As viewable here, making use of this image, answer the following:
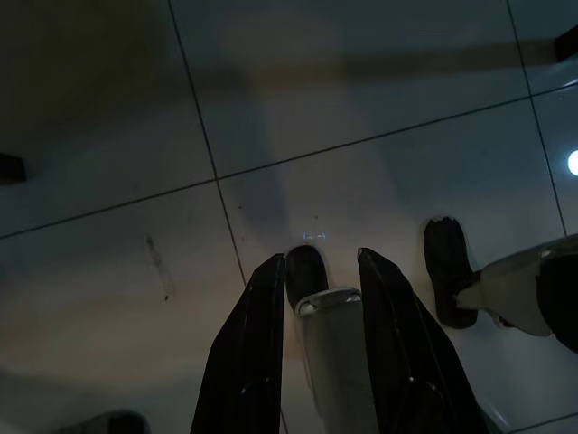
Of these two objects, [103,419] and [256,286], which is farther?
[103,419]

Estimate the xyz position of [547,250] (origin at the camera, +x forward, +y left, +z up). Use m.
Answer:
(0.367, -0.262, -0.035)

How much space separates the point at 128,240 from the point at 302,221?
0.295 m

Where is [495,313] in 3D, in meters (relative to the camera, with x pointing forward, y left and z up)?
(0.474, -0.270, -0.127)

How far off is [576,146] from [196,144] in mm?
688

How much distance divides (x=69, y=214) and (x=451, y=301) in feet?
2.195

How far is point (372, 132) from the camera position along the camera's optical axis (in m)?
0.646

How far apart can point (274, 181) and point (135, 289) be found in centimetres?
29.6

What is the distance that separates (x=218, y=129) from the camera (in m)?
0.633

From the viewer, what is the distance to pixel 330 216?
63.6 centimetres

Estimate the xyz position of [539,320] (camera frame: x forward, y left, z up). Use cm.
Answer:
(37.6, -26.0, -10.9)

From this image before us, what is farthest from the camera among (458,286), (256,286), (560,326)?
(458,286)

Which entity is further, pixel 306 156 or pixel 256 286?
pixel 306 156

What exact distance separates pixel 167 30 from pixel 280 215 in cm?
38.0

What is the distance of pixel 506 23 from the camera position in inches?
26.35

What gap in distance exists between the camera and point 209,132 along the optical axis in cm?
63.2

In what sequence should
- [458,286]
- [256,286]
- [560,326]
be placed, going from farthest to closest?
[458,286] → [560,326] → [256,286]

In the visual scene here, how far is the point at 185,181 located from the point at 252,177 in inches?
4.46

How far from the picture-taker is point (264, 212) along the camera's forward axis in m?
0.633

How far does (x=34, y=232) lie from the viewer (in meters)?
0.616

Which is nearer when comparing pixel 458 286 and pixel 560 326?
pixel 560 326

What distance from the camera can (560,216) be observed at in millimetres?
662

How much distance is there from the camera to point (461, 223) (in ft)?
2.140
